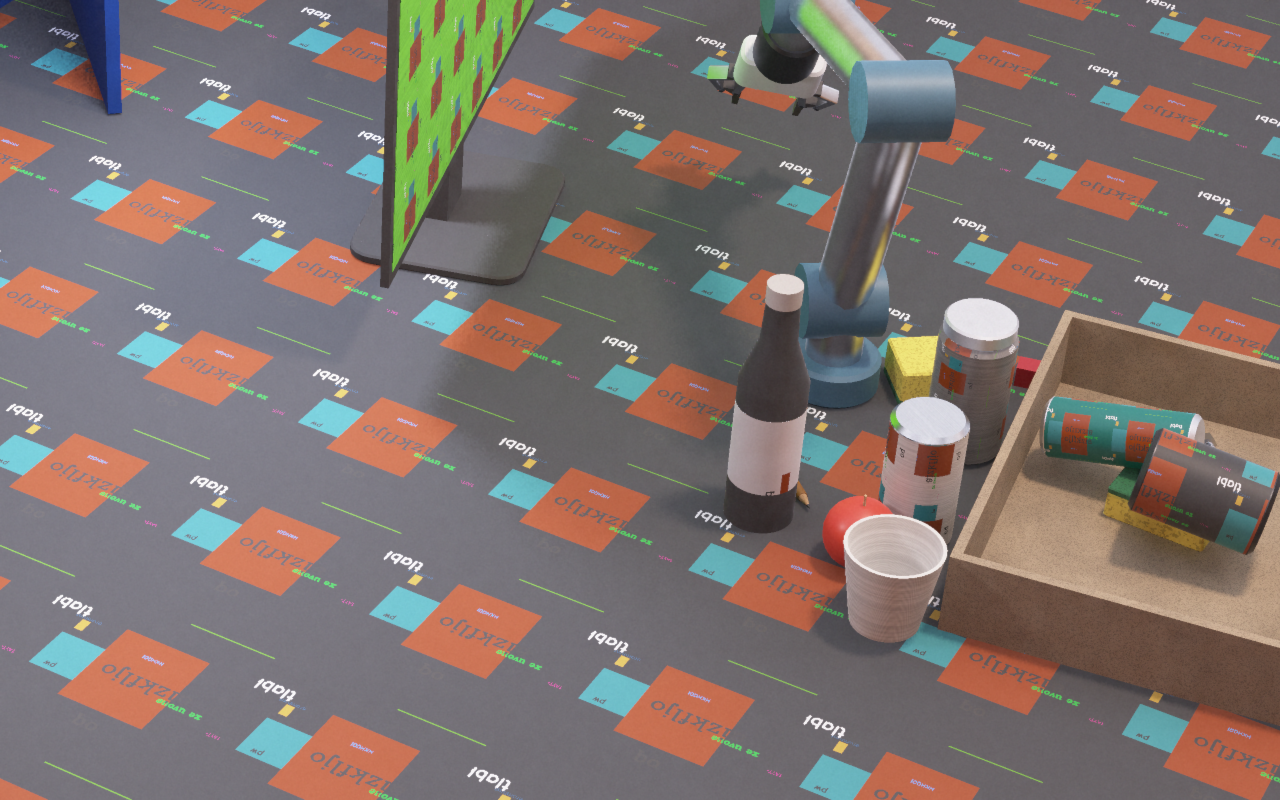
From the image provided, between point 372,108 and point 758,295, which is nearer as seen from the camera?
point 758,295

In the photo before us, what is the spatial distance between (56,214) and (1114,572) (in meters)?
1.064

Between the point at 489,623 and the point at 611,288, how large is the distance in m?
0.515

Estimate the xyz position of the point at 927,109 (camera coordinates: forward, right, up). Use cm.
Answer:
(240.4, 23.1, 23.4)

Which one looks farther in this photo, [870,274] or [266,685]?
[870,274]

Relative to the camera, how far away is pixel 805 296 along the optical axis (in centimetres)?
263.6

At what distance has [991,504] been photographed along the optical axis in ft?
8.161

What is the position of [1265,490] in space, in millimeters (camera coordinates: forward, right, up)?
(2457, 514, -74)

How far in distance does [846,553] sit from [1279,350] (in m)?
0.634

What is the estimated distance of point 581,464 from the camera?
2583 millimetres

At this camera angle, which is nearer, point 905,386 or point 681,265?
point 905,386

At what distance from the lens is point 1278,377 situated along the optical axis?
2654 millimetres

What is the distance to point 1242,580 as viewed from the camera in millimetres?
2512

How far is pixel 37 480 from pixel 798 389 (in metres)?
0.643

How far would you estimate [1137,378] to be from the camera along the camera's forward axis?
8.875 feet

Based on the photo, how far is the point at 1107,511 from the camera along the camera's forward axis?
2.567 m

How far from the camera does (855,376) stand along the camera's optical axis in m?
2.664

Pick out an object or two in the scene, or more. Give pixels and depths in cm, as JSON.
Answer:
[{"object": "monitor", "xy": [431, 159], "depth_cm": 270.2}, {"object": "can", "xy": [1109, 430], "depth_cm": 255.7}]
